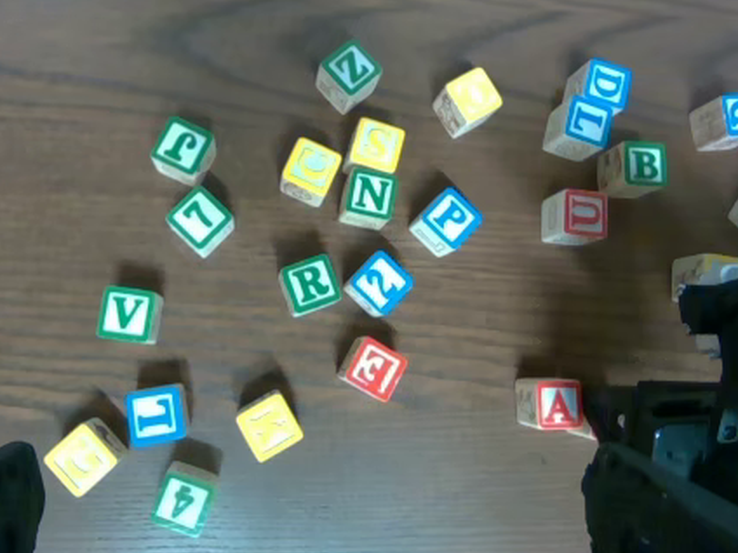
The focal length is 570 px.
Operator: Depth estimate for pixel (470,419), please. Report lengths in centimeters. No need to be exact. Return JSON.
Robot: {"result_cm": 38}
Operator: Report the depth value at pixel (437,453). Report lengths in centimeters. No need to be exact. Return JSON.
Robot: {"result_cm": 37}
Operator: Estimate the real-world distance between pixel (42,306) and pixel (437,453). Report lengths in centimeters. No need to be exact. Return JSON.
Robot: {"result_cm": 27}
